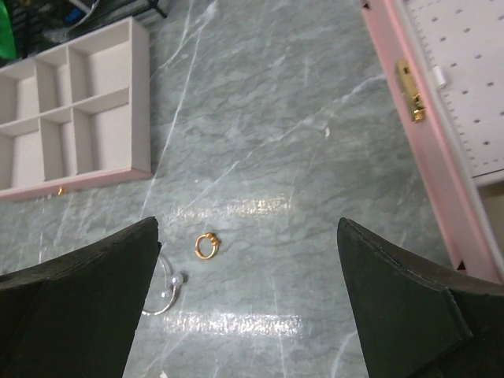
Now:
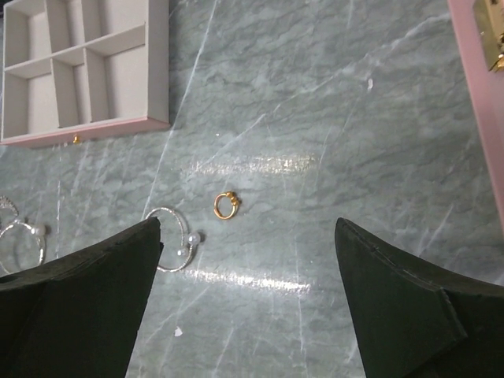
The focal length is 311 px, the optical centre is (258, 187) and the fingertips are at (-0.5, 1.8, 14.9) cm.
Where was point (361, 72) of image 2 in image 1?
[318, 122]
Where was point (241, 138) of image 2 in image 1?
[218, 183]
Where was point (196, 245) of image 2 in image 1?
[179, 285]
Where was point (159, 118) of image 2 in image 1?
[142, 168]
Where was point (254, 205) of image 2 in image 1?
[233, 243]
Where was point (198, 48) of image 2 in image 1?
[176, 105]
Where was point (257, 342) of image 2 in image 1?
out of view
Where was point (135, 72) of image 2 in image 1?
[119, 128]
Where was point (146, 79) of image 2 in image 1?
[129, 134]
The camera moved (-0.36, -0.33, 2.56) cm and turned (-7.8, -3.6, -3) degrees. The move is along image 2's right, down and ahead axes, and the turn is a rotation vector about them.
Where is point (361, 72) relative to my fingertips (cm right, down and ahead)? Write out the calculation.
In image 1: (318, 122)
Lens distortion: small
Without the rotation = (318, 122) rotated by (7.8, 3.6, 3) degrees = (346, 79)
Parallax in x = 346 - 361 = -15 px
Pixels from centre = 346 - 258 = 88 px
Depth = (focal length · move right - pixels from centre · move ahead) / parallax = (311 · (-0.36) - 88 · 2.56) / (-15) = (-111.96 - 225.28) / (-15) = -337.24 / (-15) = 22.5 cm
Right of the camera = (x - centre x) · depth / focal length = (361 - 258) · 22.5 / 311 = 7.5 cm
Down from the camera = (y - centre y) · depth / focal length = (72 - 187) · 22.5 / 311 = -8.3 cm
Offset = (right, down, depth) - fingertips = (7.5, -8.3, 22.5) - (-0.5, 1.8, 14.9) = (8.0, -10.1, 7.6) cm
If I closed now, would that point be between the fingertips? no
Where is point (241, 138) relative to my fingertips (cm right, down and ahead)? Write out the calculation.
In image 1: (218, 183)
Lens distortion: small
Without the rotation = (218, 183) rotated by (7.8, 3.6, 3) degrees = (239, 139)
Parallax in x = 239 - 241 = -2 px, too small to triangulate
Estimated depth ≈ 26.2 cm
Right of the camera = (x - centre x) · depth / focal length = (241 - 258) · 26.2 / 311 = -1.4 cm
Down from the camera = (y - centre y) · depth / focal length = (138 - 187) · 26.2 / 311 = -4.1 cm
Offset = (right, down, depth) - fingertips = (-1.4, -4.1, 26.2) - (-0.5, 1.8, 14.9) = (-0.9, -5.9, 11.3) cm
If I closed now, would that point be between the fingertips? no
